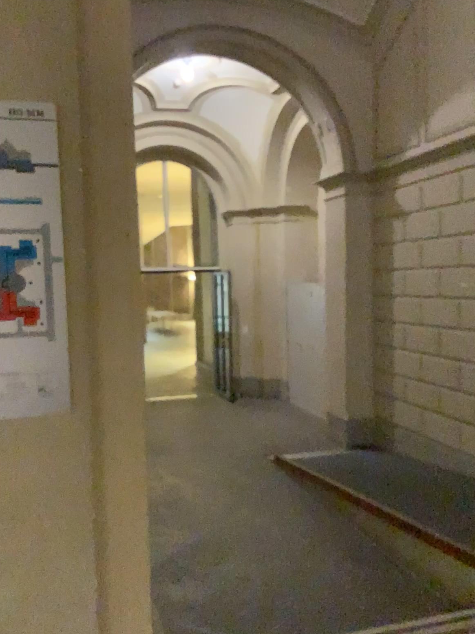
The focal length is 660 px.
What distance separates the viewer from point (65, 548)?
1.99 m

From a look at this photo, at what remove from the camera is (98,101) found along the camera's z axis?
2.10m

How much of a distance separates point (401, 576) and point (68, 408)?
309 centimetres

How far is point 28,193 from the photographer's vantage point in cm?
191

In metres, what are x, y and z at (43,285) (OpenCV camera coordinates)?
(-0.56, -0.09, 1.93)

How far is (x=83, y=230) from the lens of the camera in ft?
6.72

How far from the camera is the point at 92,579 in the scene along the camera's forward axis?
202 centimetres

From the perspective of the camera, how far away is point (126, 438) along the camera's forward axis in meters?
2.16

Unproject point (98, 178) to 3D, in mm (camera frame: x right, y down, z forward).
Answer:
(-439, -437, 2109)

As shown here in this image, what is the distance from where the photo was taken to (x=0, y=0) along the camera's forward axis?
1.87 meters

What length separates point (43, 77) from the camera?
1.91 m

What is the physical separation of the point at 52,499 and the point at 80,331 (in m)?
0.51

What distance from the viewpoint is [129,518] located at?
2.18m

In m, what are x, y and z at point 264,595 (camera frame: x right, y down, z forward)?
(0.16, 1.73, 4.08)

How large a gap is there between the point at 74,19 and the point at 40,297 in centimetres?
84
